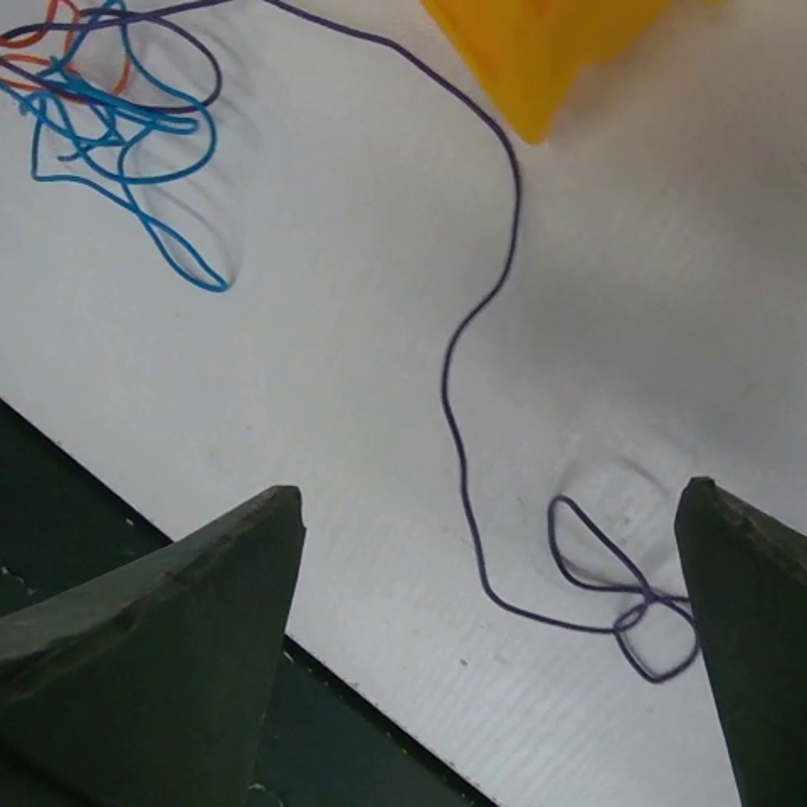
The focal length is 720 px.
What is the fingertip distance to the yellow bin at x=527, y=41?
Approx. 9.2 cm.
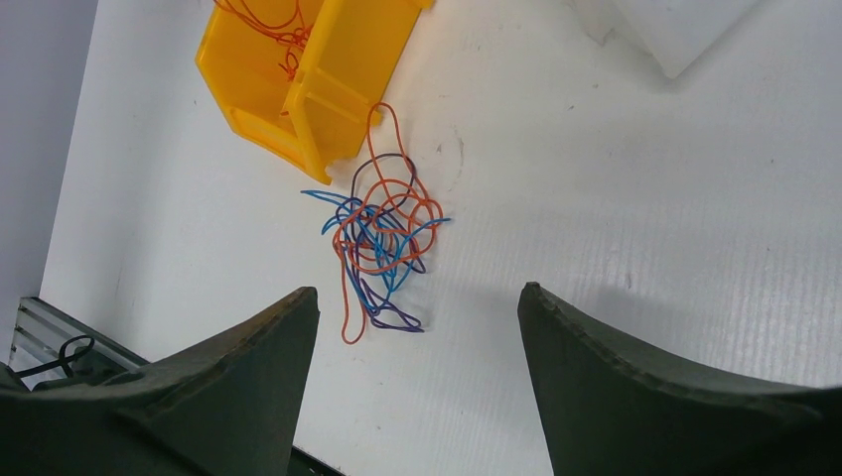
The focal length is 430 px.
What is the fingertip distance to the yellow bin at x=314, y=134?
Approx. 16.6 cm.
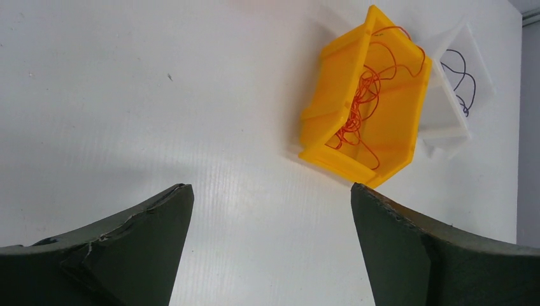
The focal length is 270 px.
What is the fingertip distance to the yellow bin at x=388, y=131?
Approx. 23.9 cm.
